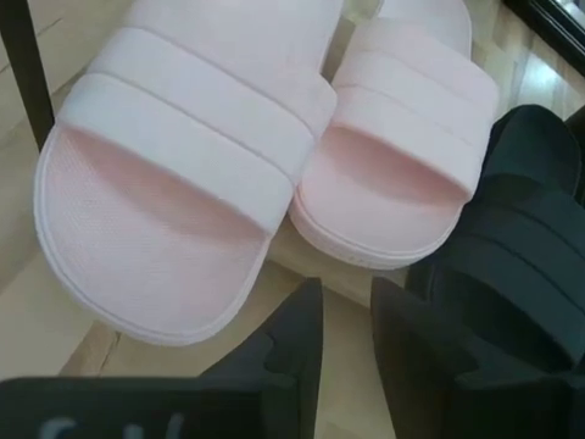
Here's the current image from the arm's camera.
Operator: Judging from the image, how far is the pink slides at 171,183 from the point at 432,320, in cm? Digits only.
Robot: 10.9
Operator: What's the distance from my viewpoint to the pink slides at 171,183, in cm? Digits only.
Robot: 15.1
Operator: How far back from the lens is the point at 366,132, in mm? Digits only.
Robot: 187
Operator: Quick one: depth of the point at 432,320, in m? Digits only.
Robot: 0.077
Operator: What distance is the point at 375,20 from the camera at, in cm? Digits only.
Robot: 21.3
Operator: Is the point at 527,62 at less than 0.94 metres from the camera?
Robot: yep
